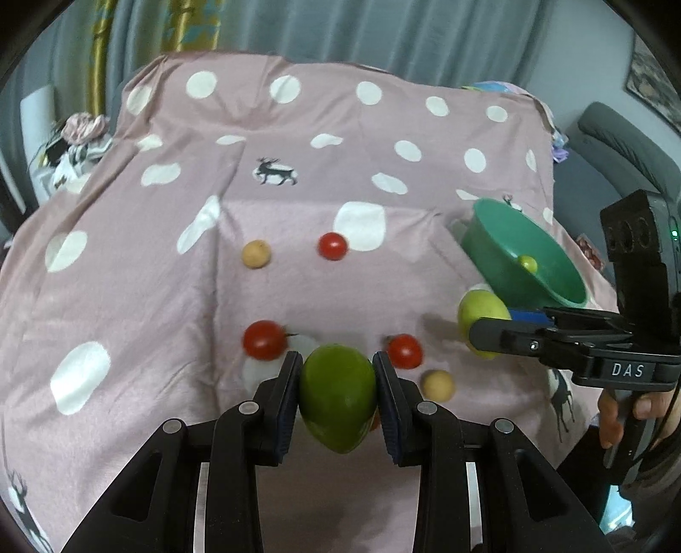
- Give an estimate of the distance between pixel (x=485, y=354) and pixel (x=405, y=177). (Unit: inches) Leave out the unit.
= 16.6
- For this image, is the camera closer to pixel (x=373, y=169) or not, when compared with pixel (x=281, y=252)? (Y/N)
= N
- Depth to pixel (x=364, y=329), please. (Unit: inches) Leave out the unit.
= 8.9
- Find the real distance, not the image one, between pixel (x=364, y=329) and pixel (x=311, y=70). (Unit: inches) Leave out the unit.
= 22.9
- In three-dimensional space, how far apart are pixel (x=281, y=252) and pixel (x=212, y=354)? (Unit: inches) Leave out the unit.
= 5.4
